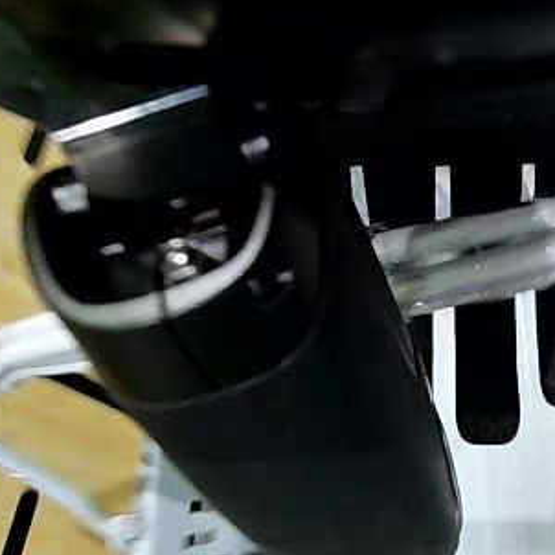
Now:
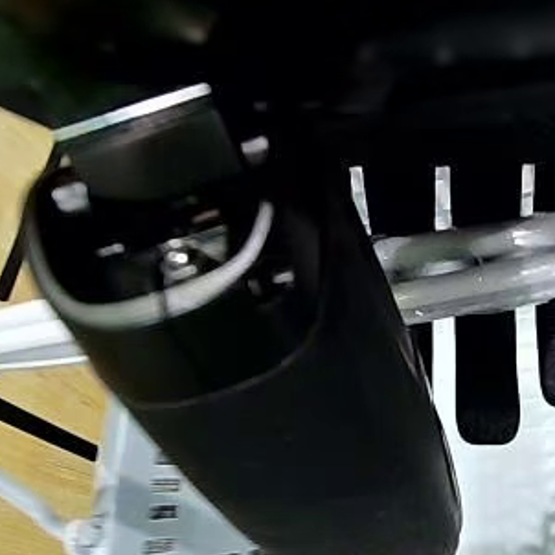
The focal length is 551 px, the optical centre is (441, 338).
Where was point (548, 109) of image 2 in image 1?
on the gripper
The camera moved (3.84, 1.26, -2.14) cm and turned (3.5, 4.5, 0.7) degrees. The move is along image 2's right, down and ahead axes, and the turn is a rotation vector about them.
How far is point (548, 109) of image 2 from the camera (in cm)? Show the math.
Match in image 1: it moves with the camera, so can't triangulate
Estimated depth ~ 5.9 cm
